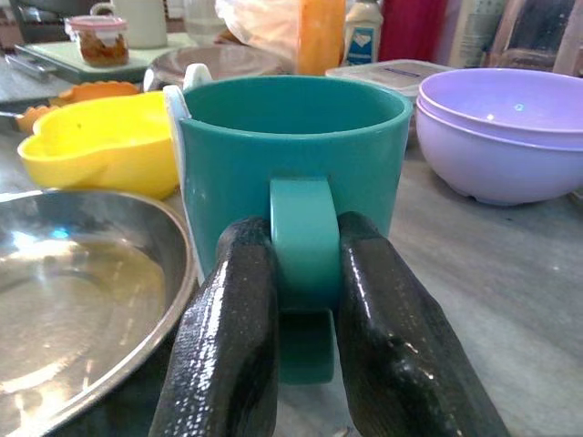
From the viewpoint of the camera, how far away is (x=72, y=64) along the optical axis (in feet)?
1.69

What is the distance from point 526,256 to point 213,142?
209 millimetres

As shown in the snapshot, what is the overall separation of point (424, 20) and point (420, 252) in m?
0.41

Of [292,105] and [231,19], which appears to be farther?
[231,19]

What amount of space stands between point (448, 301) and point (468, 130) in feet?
0.35

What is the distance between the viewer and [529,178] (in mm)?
224

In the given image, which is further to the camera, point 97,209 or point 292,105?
point 97,209

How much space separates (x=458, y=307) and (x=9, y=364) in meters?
0.20

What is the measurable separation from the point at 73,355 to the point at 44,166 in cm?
10.8

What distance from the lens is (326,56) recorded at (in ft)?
1.29

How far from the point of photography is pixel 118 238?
0.21 meters

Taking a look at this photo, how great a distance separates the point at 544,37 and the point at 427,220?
0.21 meters

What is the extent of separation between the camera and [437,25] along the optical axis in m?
0.50

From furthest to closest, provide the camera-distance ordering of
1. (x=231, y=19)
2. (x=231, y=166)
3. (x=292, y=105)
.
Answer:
(x=231, y=19), (x=292, y=105), (x=231, y=166)

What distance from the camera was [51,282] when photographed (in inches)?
7.33

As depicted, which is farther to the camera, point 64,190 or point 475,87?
point 475,87

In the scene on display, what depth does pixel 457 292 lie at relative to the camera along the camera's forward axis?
194 mm

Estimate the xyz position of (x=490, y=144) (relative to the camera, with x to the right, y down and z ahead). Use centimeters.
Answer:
(11.8, -4.1, 22.0)

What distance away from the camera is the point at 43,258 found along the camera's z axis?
7.75 inches

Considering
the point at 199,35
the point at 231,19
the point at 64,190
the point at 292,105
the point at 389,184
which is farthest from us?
the point at 199,35

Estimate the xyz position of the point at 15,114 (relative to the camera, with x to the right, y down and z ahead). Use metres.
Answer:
(-0.284, -0.101, 0.378)

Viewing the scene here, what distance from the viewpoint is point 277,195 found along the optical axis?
8.6 cm

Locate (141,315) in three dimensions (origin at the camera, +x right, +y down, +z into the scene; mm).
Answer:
(-72, 49, 176)
